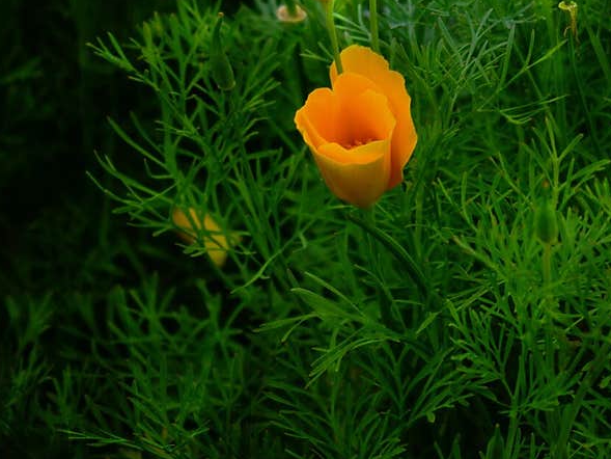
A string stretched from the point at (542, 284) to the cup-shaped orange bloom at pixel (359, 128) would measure 73 millimeters.
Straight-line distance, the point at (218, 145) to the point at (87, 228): 122 millimeters.
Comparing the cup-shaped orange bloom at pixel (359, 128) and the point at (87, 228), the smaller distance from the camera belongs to the cup-shaped orange bloom at pixel (359, 128).
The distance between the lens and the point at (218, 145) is 546 millimeters.
